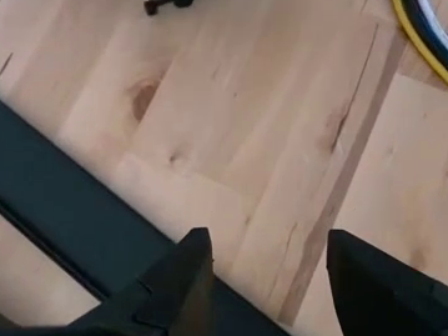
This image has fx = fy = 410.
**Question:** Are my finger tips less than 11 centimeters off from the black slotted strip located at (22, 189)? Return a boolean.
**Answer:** false

